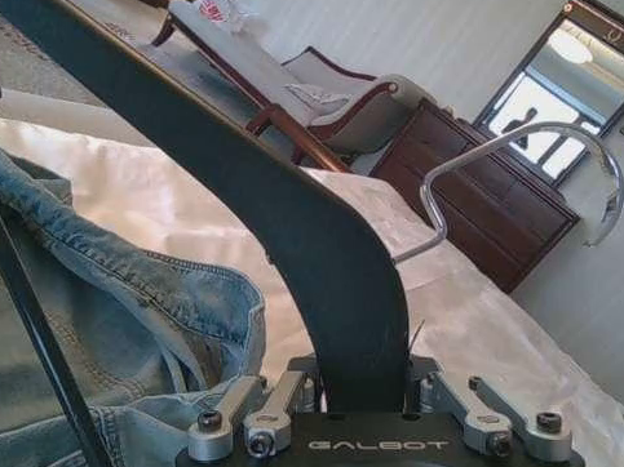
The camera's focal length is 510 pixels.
Query: Need the farther of the spot at [514, 210] and the spot at [111, 409] from the camera.
1: the spot at [514, 210] 2: the spot at [111, 409]
Result: 1
Query: Need the farther of the spot at [565, 231] and the spot at [204, 341] from the camera.
1: the spot at [204, 341] 2: the spot at [565, 231]
Result: 2
Query: Need the farther of the spot at [469, 89] and the spot at [491, 214] from the camera.
1: the spot at [491, 214] 2: the spot at [469, 89]
Result: 2
Query: What distance separates the spot at [204, 341] from the spot at [116, 158]?
1: 0.1 metres 2: 0.2 metres 3: 0.4 metres 4: 0.8 metres
Result: 3
